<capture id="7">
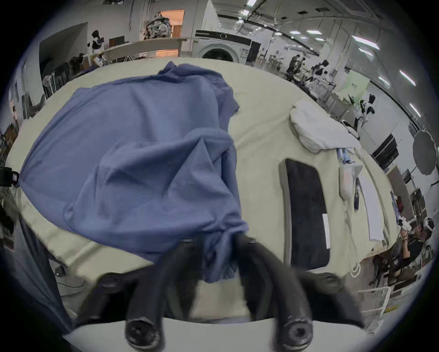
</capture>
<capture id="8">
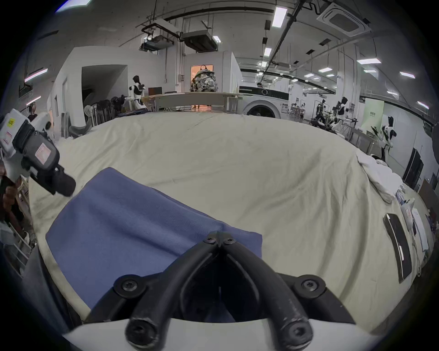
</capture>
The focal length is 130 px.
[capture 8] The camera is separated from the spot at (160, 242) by 12.1 cm.
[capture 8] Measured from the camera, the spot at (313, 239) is 12.1 cm away.
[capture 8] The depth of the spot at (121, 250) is 10.5 cm.
